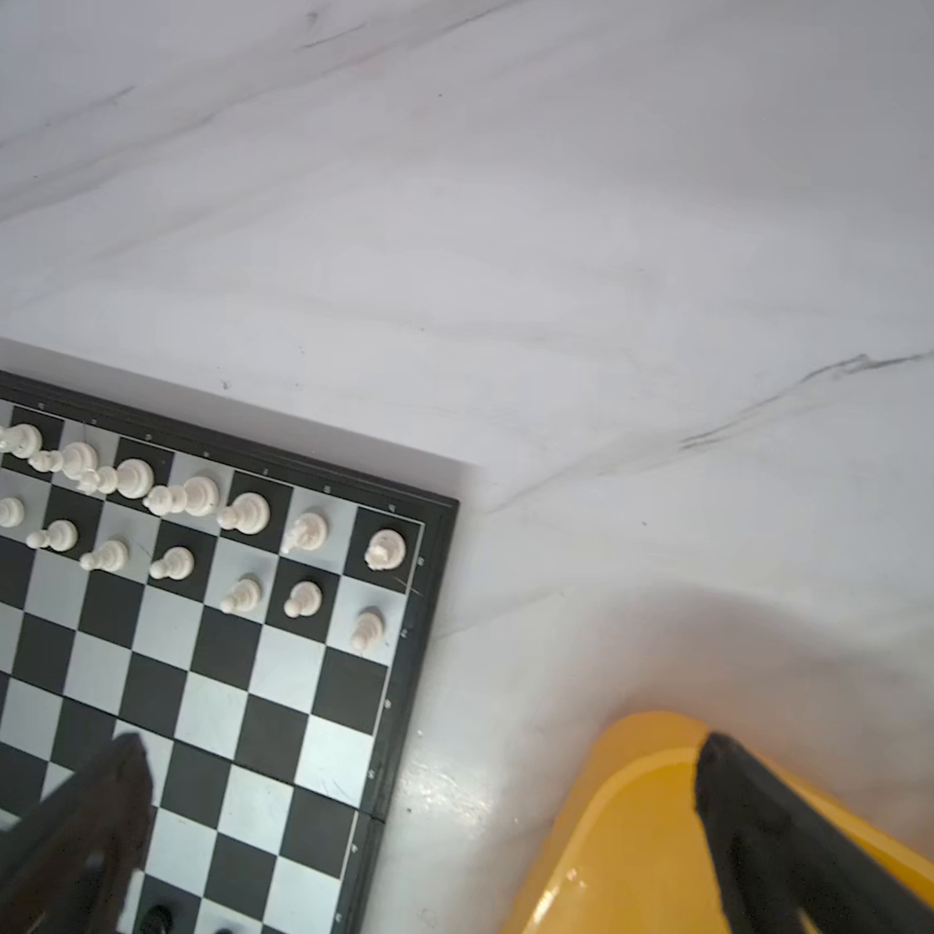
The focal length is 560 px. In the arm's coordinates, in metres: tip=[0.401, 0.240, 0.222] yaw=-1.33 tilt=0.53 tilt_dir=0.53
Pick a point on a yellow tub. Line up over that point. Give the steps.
Yellow tub: pixel (618, 905)
Where the gripper would land: (478, 563)
Offset right in the picture ≈ 0.070 m
Offset up in the picture ≈ -0.162 m
Picture right, in the arm's axes = (cos(yaw), sin(yaw)) = (cos(-1.33), sin(-1.33)) = (0.238, -0.971)
Picture up, in the arm's axes = (-sin(yaw), cos(yaw)) = (0.971, 0.238)
Move = offset right × picture right + offset up × picture up = 0.070 × (0.238, -0.971) + (-0.162) × (0.971, 0.238) = (-0.141, -0.107) m
Target = tip + move = (0.401, 0.240) + (-0.141, -0.107) = (0.260, 0.133) m
Length of the move = √((-0.141)² + (-0.107)²) = 0.177 m
Already lined up (within 0.02 m)? 0.177 ≥ 0.02, so no
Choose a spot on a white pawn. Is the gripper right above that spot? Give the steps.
White pawn: pixel (174, 565)
Where the gripper would land: (478, 563)
Offset right in the picture ≈ -0.159 m
Offset up in the picture ≈ 0.000 m
Picture right, in the arm's axes = (cos(yaw), sin(yaw)) = (cos(-1.33), sin(-1.33)) = (0.238, -0.971)
Picture up, in the arm's axes = (-sin(yaw), cos(yaw)) = (0.971, 0.238)
Move = offset right × picture right + offset up × picture up = -0.159 × (0.238, -0.971) + 0.000 × (0.971, 0.238) = (-0.038, 0.154) m
Target = tip + move = (0.401, 0.240) + (-0.038, 0.154) = (0.363, 0.394) m
Length of the move = √((-0.038)² + 0.154²) = 0.159 m
Lined up (within 0.02 m)? 0.159 ≥ 0.02, so no
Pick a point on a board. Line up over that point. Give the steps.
Board: pixel (35, 658)
Where the gripper would land: (478, 563)
Offset right in the picture ≈ -0.251 m
Offset up in the picture ≈ -0.054 m
Picture right, in the arm's axes = (cos(yaw), sin(yaw)) = (cos(-1.33), sin(-1.33)) = (0.238, -0.971)
Picture up, in the arm's axes = (-sin(yaw), cos(yaw)) = (0.971, 0.238)
Move = offset right × picture right + offset up × picture up = -0.251 × (0.238, -0.971) + (-0.054) × (0.971, 0.238) = (-0.112, 0.231) m
Target = tip + move = (0.401, 0.240) + (-0.112, 0.231) = (0.289, 0.471) m
Length of the move = √((-0.112)² + 0.231²) = 0.257 m
Already lined up (within 0.02 m)? 0.257 ≥ 0.02, so no
